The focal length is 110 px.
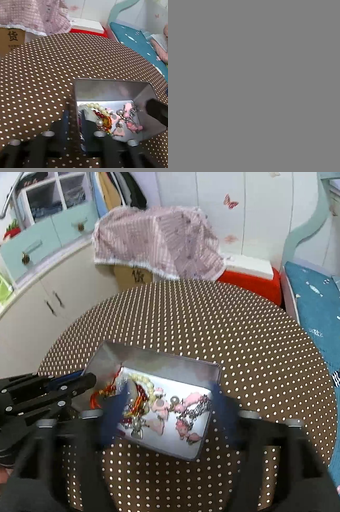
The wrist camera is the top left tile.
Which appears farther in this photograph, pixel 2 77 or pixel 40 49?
pixel 40 49

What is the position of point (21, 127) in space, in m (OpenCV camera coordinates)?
(-0.099, 0.071, 0.145)

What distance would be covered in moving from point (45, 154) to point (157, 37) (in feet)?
5.13

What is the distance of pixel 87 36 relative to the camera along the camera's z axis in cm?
35.7

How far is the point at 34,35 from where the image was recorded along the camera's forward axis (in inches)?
28.51

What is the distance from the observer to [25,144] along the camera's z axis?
0.209 feet

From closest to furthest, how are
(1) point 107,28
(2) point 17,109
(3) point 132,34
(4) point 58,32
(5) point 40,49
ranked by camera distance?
(2) point 17,109
(5) point 40,49
(4) point 58,32
(3) point 132,34
(1) point 107,28

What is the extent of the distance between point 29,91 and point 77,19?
136.5 cm

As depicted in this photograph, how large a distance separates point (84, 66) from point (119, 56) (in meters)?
0.14

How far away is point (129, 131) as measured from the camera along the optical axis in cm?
18.1

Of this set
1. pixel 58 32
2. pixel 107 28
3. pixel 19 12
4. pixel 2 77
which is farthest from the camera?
pixel 107 28

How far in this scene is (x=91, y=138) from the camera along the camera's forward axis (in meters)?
0.08

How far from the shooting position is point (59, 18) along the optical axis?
101.6 cm

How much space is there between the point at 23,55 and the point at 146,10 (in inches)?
67.12

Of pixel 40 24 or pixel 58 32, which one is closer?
pixel 40 24

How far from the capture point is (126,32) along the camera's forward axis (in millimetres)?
1203

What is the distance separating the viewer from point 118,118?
0.617 ft

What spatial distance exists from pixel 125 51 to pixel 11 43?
93.9 centimetres

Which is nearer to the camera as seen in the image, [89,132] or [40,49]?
[89,132]

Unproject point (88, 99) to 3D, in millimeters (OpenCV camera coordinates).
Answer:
(8, 28, 192)

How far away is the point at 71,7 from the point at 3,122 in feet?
4.85

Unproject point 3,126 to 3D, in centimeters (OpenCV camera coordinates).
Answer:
(-13.2, 7.2, 13.5)

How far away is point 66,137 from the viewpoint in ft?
0.26
